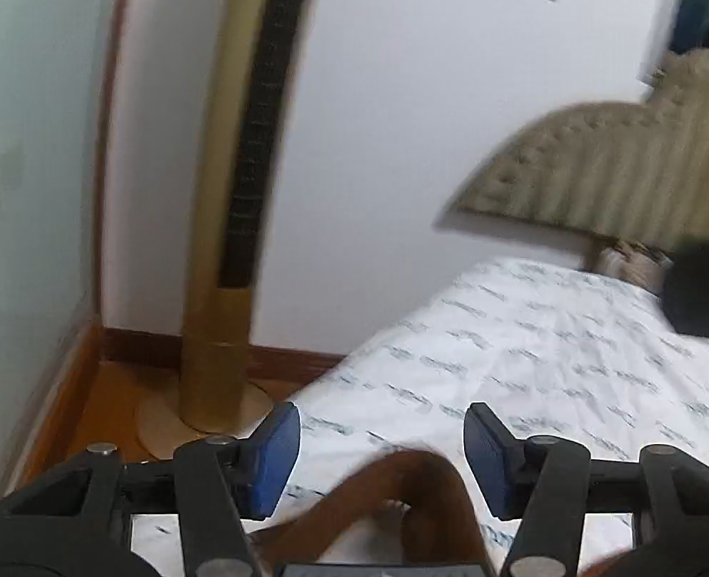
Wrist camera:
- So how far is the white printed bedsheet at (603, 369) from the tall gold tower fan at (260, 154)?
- That's roughly 22.7 inches.
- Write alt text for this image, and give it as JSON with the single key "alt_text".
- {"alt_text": "View past black and blue gripper jaws of a brown looped item on a white printed bedsheet, with a gold tower fan by a white wall and a striped beige headboard."}
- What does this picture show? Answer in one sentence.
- A gripper with two black and blue jaws is held over a brown looped object on a bed with a white printed sheet, with a gold tower fan and a padded headboard behind.
